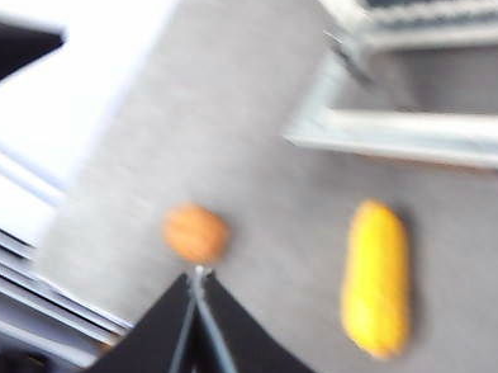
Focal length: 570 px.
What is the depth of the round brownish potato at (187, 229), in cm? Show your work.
Actual size ~ 7.6 cm
Edges: (167, 219), (224, 248)
Size in the image = sqrt((224 - 167)**2 + (248 - 219)**2) = 64 px
Depth = focal length * actual size / size in the image = 570 * 7.6 / 64 = 67.7 cm
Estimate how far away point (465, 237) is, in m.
0.481
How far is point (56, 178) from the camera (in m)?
1.654
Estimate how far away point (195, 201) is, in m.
0.755
